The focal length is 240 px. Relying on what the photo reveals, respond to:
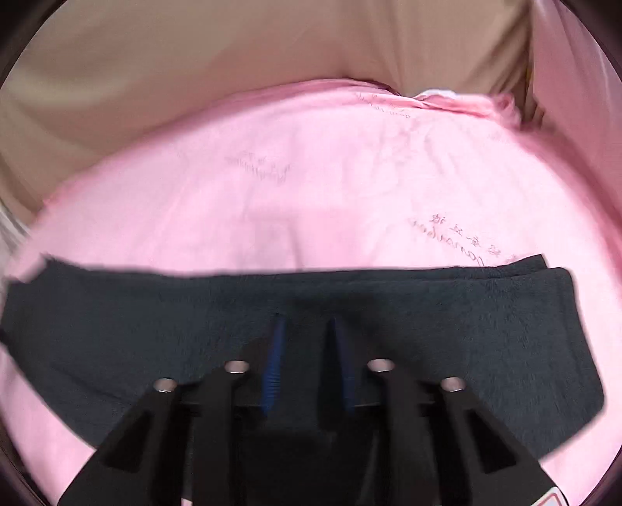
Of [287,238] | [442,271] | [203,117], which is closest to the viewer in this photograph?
[442,271]

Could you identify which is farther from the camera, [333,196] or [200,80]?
[200,80]

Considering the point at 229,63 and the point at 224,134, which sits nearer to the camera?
the point at 229,63

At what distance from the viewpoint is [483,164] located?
200 millimetres

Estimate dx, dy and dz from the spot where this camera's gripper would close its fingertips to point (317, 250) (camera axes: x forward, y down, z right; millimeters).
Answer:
(50, -44, 2)

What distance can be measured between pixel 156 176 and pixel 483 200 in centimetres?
48.1

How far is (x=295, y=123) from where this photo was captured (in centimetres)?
31.4

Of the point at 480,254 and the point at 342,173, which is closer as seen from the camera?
the point at 480,254

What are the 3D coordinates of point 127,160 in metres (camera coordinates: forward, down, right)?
(0.385, -0.226, -0.418)

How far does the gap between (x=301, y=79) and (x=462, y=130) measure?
0.26 m

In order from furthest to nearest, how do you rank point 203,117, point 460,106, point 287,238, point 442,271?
point 203,117 > point 460,106 > point 287,238 > point 442,271

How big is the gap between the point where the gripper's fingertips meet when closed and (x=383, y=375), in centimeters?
6.0

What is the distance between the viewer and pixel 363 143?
257mm

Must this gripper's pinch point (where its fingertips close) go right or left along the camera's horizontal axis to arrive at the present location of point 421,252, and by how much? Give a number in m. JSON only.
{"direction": "right", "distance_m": 0.076}

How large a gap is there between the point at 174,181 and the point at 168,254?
16.2 cm

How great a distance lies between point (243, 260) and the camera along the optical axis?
18.9 centimetres

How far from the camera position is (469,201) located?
0.18 m

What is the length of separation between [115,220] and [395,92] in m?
0.51

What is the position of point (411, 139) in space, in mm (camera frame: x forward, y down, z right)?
(247, -147, 119)

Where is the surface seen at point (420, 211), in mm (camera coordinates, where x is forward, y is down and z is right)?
(183, -41, 89)

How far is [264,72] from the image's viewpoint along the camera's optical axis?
11.36 inches

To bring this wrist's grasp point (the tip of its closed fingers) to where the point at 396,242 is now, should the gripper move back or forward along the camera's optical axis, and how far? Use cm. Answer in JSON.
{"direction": "forward", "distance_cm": 4.0}

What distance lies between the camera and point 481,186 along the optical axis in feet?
0.60

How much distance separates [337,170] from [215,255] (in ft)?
0.48

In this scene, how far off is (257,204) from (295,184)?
1.73 inches

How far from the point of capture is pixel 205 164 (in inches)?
12.50

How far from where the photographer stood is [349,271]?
16.1 cm
